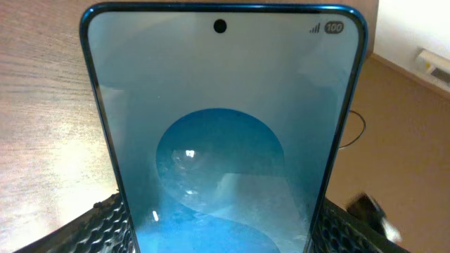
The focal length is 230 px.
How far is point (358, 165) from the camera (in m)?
0.86
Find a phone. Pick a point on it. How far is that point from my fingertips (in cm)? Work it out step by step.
Where the fingertips would meet: at (223, 207), depth ≈ 9.5 cm
Phone: at (223, 78), depth ≈ 6.6 cm
Ahead = object depth − fingertip depth = 6.6 − 9.5 = -2.9 cm
Right of the fingertips ≈ 0.1 cm
Down from the fingertips ≈ -4.8 cm
Distance = √(ahead² + right² + down²) = √((-2.9)² + 0.1² + (-4.8)²) = 5.6 cm
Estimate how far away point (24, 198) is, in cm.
26.1
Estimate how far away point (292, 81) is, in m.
0.07
